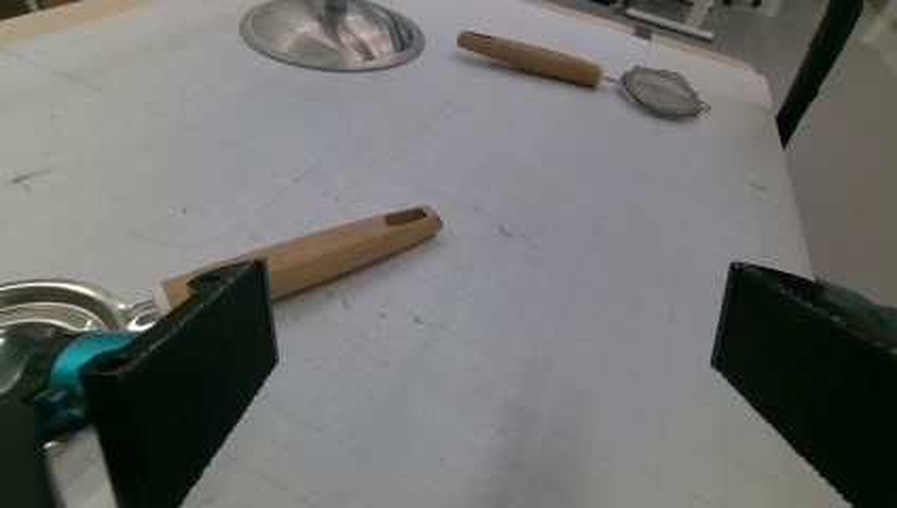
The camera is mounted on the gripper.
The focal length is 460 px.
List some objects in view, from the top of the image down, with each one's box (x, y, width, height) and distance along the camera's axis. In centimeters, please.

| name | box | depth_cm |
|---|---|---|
| silver metal lid | [239, 0, 184, 70] | 36.2 |
| small metal strainer | [457, 32, 254, 89] | 38.3 |

